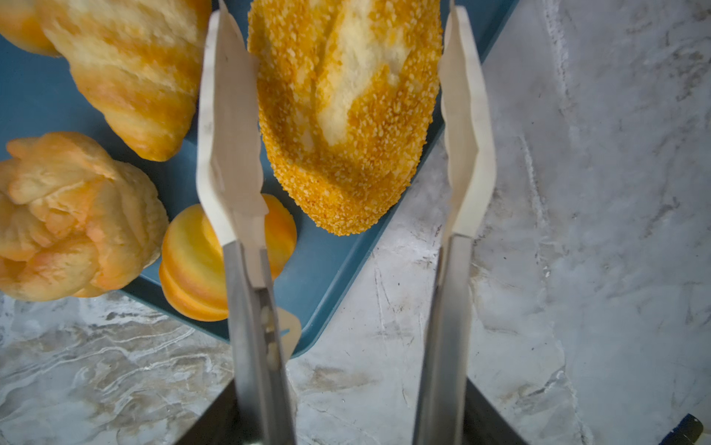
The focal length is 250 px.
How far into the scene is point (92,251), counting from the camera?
13.5 cm
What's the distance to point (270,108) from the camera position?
11.6 cm
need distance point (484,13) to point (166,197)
23.4 cm
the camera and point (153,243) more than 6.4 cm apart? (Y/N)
Y
